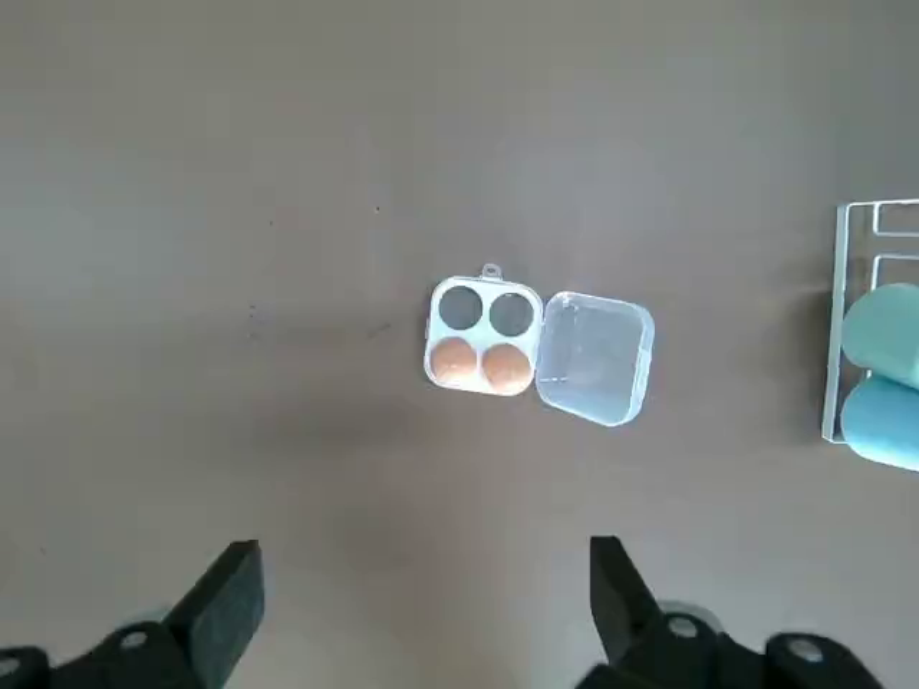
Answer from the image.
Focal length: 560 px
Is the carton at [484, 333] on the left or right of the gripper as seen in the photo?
right
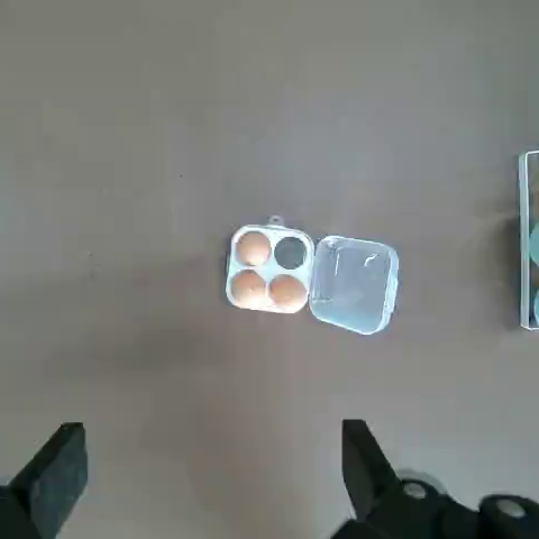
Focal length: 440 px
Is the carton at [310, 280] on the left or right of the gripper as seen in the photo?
right
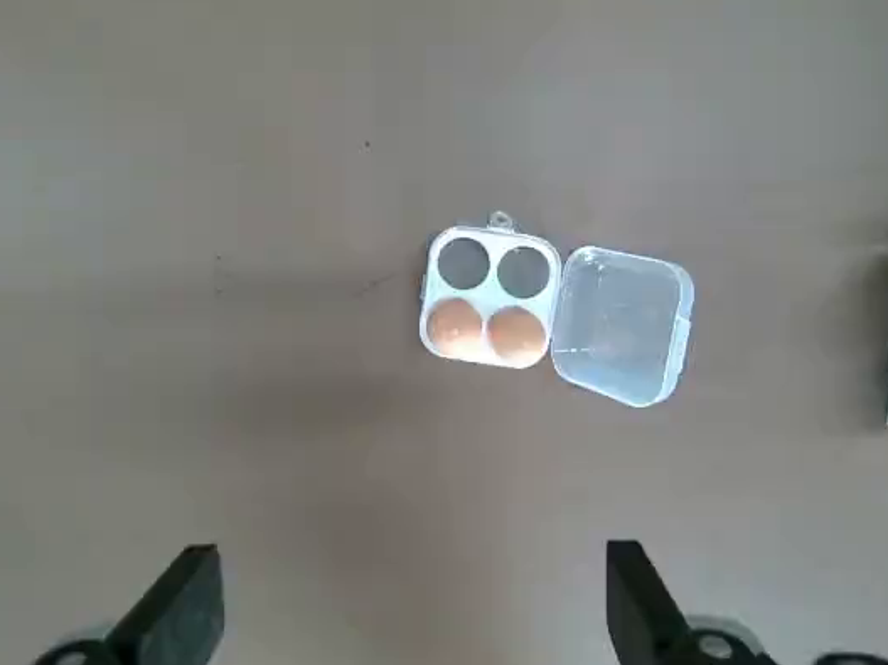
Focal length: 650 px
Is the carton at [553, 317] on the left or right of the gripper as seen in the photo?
right
